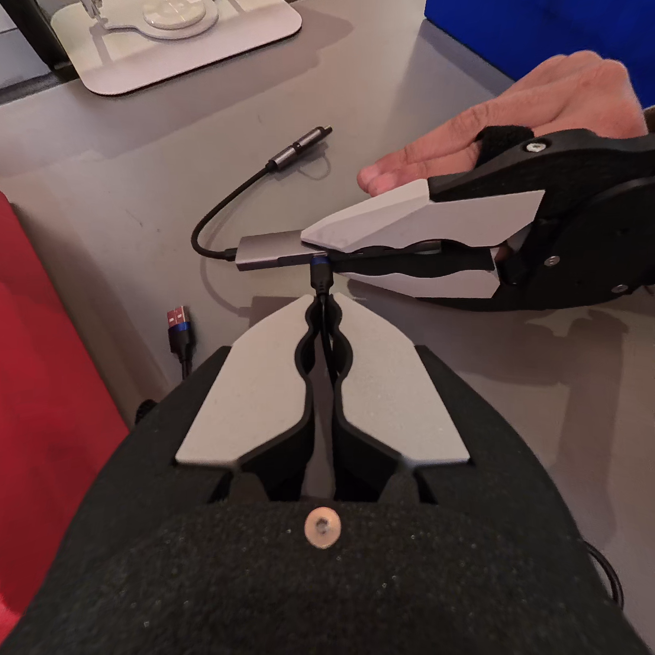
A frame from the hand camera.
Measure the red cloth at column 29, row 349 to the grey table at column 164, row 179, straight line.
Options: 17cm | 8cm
17cm
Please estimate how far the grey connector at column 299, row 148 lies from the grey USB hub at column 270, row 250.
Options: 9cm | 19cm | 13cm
13cm
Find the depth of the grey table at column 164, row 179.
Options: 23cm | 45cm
23cm
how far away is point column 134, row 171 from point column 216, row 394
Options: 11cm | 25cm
25cm
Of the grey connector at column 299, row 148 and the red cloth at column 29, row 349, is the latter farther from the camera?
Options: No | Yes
No
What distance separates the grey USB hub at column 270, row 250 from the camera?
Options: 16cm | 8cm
16cm
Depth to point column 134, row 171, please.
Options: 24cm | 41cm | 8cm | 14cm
24cm
